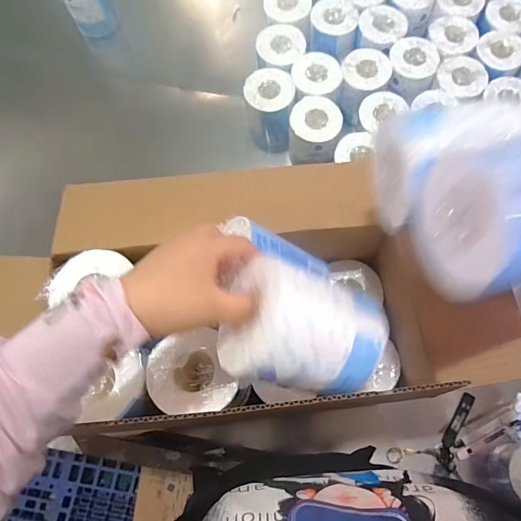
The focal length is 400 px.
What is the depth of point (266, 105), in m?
0.782
